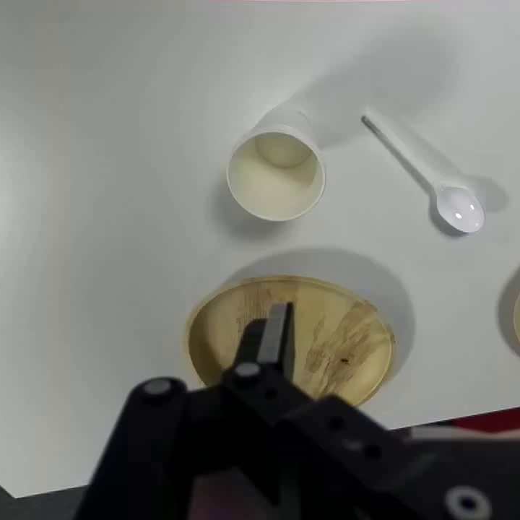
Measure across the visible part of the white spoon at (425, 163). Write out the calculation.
Physical size ≈ 14.7 cm
Edges: (387, 116), (480, 229)
Apparent size = √((480 - 387)² + (229 - 116)²) = 146 px
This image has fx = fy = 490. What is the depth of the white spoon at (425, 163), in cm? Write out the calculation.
Depth = focal length · physical size / apparent size = 490 · 14.7 / 146 = 49.3 cm
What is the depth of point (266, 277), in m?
0.555
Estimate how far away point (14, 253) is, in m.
0.556
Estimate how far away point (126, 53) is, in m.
0.434
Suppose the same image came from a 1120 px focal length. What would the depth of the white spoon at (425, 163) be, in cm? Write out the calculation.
Depth = focal length · physical size / apparent size = 1120 · 14.7 / 146 = 112.8 cm
